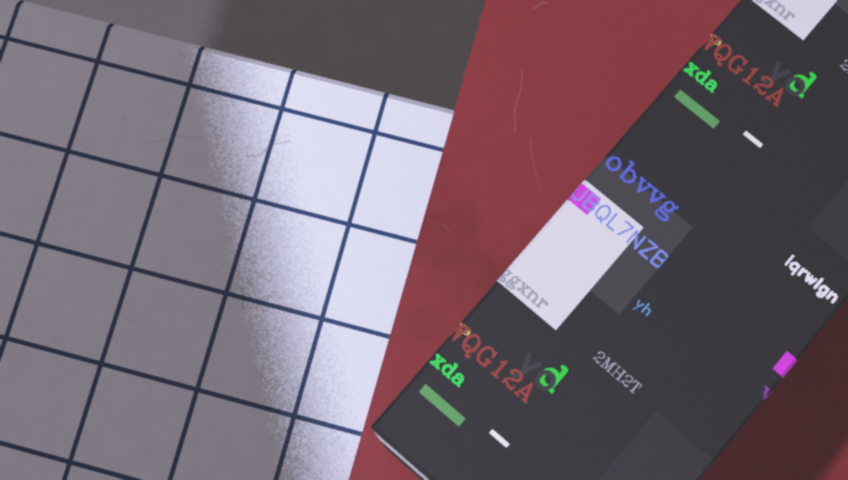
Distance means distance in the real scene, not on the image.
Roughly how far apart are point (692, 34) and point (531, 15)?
0.168 feet

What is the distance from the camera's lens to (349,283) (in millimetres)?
415

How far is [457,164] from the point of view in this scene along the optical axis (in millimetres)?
420

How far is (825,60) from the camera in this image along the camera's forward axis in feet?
1.061

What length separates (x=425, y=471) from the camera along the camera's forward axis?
30.5 centimetres

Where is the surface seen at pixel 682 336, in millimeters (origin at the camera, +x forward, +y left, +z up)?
(310, -59, -22)

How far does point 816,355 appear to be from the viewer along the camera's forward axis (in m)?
0.407

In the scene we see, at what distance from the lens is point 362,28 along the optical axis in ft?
4.419

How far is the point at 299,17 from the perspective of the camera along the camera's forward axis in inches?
53.15

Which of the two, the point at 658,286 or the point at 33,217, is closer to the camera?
the point at 658,286

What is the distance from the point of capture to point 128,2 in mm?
1355

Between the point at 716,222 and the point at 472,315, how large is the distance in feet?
0.200

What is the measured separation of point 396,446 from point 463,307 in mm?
110

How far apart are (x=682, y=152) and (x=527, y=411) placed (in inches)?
2.81

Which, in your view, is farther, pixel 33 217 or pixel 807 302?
pixel 33 217

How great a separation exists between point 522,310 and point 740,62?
0.080 m

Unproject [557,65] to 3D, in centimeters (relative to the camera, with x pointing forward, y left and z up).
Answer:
(42.7, -4.2, 5.5)

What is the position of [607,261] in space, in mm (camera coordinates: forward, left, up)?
(314, -43, -5)

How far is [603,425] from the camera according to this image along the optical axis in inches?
12.05

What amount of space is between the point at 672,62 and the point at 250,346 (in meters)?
0.159
